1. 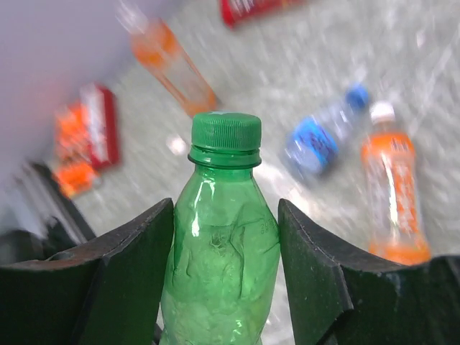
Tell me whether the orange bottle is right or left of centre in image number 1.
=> left
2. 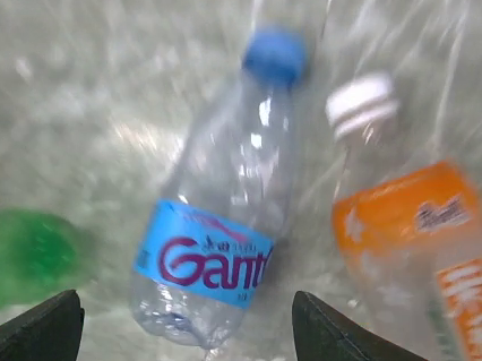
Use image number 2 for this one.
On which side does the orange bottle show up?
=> right
